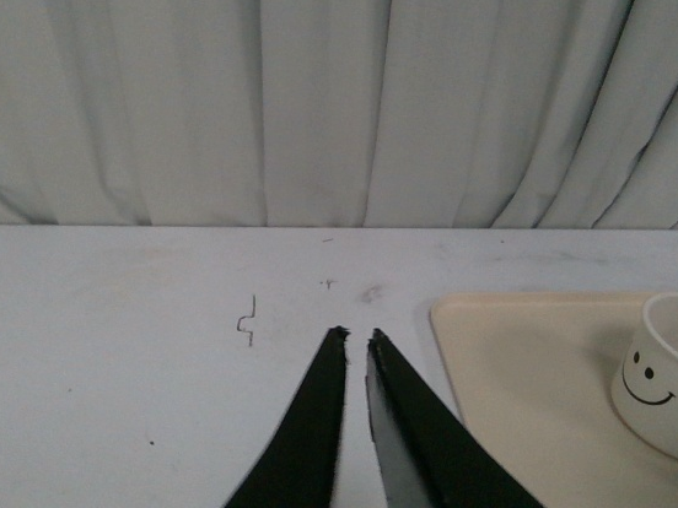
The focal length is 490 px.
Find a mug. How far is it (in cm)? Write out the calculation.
Position in the image: (661, 377)
Endpoints: (653, 296), (653, 447)
Span in the image = 447 − 296 = 151 px
Real span ≈ 10.7 cm
Depth = focal length × real span ÷ span in the image = 490 × 10.7 ÷ 151 = 34.7 cm
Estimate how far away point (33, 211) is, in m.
0.606
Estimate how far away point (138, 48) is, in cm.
46.7
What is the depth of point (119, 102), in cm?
51.0
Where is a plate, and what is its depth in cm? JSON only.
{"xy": [523, 362], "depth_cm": 42.7}
